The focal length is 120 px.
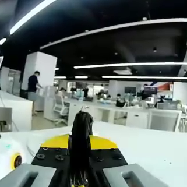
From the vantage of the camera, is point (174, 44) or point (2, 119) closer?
point (2, 119)

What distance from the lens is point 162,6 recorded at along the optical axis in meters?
1.707

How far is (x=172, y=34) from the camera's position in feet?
8.019

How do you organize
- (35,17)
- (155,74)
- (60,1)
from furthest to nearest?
(155,74)
(35,17)
(60,1)

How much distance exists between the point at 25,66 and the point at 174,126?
5196 millimetres

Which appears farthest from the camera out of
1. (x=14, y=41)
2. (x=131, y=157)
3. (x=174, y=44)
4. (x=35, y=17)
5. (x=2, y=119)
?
(x=14, y=41)

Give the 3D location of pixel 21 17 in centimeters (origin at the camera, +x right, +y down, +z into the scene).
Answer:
(-167.7, -177.7, 212.5)

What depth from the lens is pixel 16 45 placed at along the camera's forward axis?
13.125 ft

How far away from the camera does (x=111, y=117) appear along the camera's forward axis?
3058mm

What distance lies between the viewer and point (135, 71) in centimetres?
491.6

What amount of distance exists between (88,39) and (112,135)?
11.054ft

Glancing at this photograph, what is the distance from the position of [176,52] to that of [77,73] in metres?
3.924

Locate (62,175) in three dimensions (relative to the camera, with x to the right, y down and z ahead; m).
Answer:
(-0.017, 0.050, 0.061)

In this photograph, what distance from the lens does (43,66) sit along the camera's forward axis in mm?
4422

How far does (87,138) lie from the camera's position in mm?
103

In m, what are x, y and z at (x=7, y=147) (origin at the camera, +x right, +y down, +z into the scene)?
(-0.105, 0.073, 0.118)

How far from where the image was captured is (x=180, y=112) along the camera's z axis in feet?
4.006

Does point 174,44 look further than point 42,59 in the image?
No

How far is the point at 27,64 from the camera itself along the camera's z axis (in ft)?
14.368

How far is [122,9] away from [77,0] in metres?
0.966

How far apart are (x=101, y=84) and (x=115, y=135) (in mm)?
4054

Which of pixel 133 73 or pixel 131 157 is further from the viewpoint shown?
pixel 133 73

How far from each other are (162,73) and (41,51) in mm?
5145
